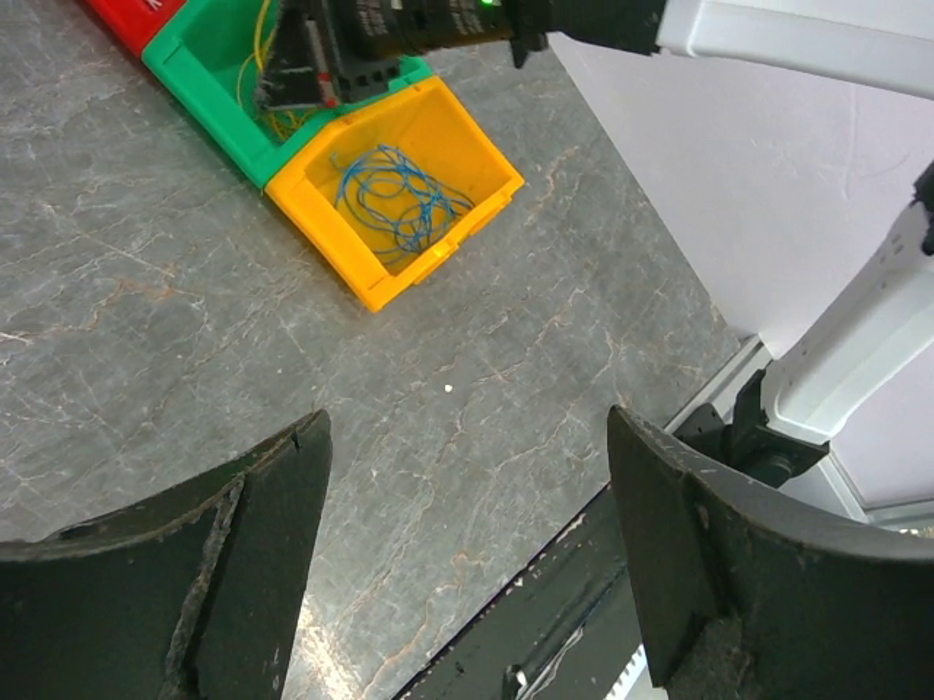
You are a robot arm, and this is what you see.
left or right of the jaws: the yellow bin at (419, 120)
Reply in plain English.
The side of the gripper that the yellow bin is on is the left.
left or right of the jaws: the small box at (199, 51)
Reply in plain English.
The side of the gripper that the small box at (199, 51) is on is the left.
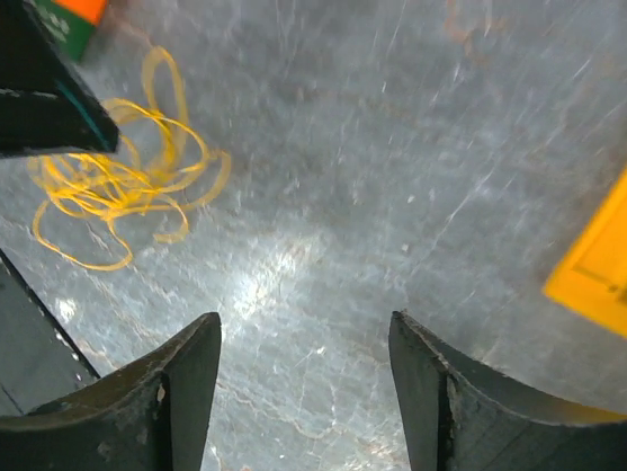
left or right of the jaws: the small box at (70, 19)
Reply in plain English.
The side of the gripper that the small box at (70, 19) is on is the left.
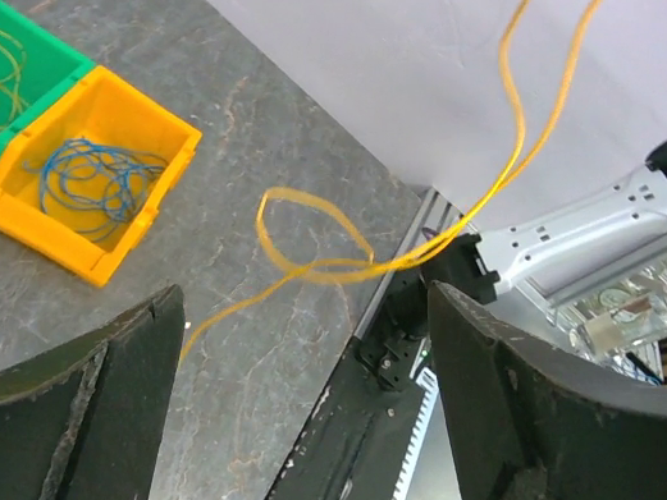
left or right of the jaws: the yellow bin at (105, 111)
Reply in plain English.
The side of the gripper that the yellow bin is on is the left.
